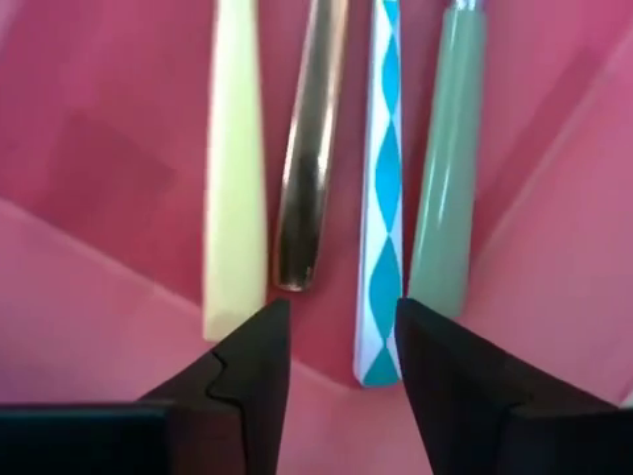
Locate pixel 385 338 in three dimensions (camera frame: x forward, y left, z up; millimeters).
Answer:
(133, -21, -31)

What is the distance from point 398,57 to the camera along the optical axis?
0.125 meters

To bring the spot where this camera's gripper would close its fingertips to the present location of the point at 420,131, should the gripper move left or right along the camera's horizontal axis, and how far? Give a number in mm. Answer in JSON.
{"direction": "right", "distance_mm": 25}

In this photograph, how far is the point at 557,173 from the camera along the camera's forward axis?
142 mm

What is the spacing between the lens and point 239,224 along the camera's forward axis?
127mm

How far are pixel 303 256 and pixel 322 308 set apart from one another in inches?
0.86

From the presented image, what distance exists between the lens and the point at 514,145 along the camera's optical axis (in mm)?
140

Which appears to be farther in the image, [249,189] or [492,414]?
[249,189]

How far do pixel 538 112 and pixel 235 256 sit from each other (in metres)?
0.106

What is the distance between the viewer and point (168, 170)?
0.443ft

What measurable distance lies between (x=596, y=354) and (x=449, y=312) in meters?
0.065

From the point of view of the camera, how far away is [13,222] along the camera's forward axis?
0.133m

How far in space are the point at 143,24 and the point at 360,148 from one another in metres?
0.076

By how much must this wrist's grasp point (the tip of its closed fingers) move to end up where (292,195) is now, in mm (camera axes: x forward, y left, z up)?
(21, 15, 33)

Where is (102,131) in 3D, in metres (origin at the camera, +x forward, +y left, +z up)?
(0.132, 0.067, 0.033)

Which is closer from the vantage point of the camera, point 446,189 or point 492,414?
point 492,414

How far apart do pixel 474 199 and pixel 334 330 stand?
0.209 ft

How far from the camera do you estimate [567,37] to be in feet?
0.441

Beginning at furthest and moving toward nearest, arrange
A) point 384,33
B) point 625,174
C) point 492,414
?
point 625,174 → point 384,33 → point 492,414

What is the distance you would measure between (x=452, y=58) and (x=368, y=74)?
0.026m

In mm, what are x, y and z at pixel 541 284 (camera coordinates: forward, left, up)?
(149, -78, -16)

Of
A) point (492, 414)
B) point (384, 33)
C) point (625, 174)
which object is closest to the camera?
point (492, 414)

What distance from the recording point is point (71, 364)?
0.469 ft

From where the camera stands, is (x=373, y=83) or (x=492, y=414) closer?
(x=492, y=414)

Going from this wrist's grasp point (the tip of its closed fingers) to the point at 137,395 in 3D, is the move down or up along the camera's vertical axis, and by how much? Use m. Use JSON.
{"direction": "down", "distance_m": 0.035}

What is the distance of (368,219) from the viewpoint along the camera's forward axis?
12.9 centimetres

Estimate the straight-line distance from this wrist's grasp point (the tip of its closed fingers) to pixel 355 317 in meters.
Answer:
0.037
